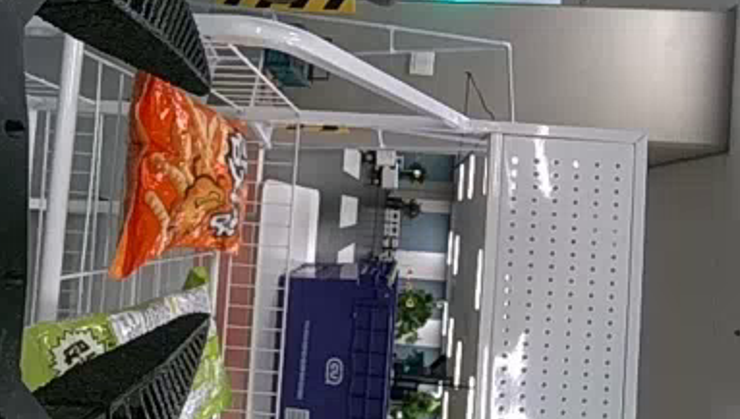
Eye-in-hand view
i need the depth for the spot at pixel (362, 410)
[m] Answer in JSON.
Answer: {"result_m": 1.15}
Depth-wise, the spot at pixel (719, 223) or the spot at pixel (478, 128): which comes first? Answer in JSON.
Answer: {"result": "spot at pixel (478, 128)"}
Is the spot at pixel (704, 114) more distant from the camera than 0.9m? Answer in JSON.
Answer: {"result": true}
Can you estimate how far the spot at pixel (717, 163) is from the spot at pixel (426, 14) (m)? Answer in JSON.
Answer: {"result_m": 1.66}
